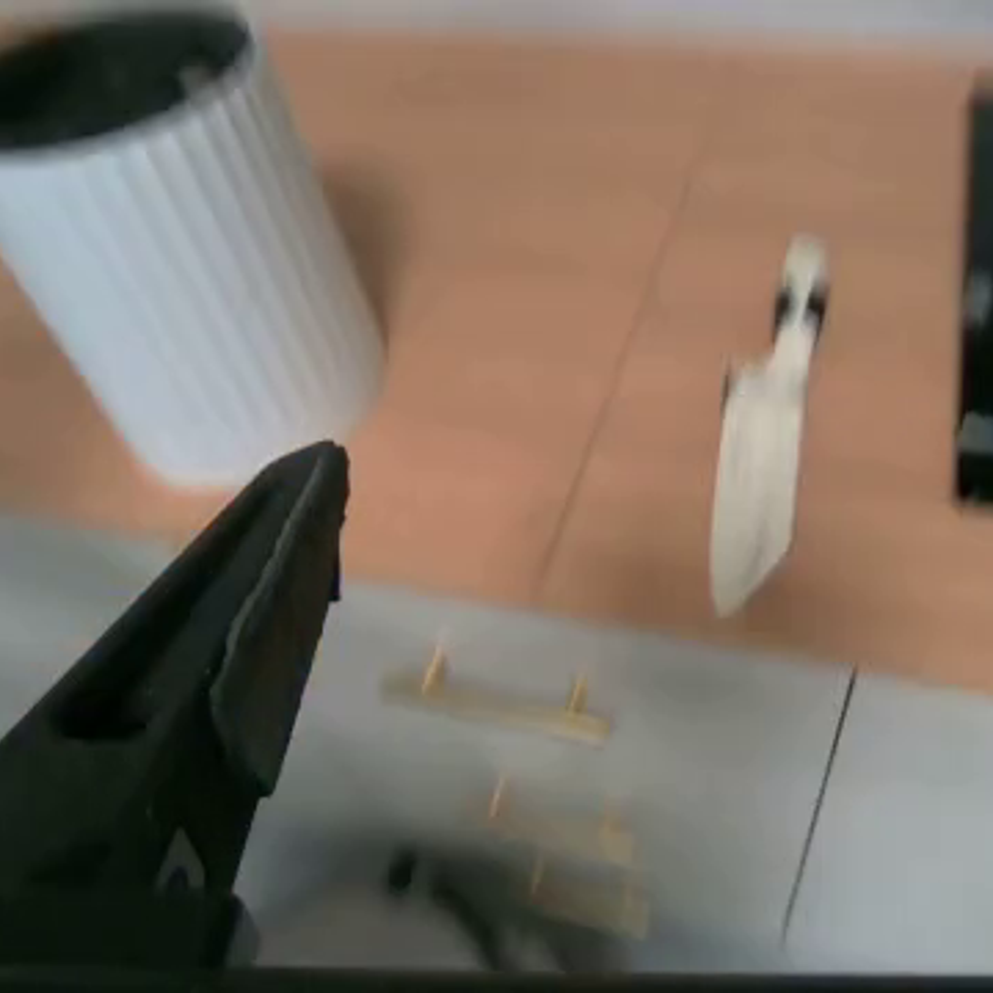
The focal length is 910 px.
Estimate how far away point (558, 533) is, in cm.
47.1
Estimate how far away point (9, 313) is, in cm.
60.9
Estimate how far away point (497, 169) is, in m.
0.67
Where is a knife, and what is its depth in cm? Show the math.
Location: (770, 382)
Endpoints: (722, 420), (801, 431)
Span in pixels = sqrt((801 - 722)^2 + (431 - 420)^2) = 80 px
Actual span: about 4.4 cm
Depth = focal length * actual span / span in pixels = 910 * 4.4 / 80 = 50.1 cm
